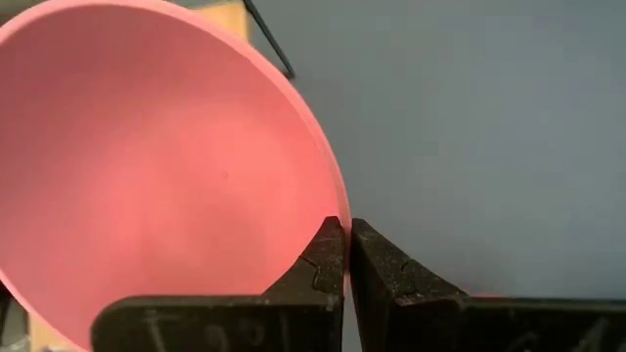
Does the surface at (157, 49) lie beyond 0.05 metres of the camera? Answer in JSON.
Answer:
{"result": true}
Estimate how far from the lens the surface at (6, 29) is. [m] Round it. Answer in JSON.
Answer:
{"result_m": 0.09}
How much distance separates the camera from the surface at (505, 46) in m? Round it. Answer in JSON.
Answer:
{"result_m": 0.35}
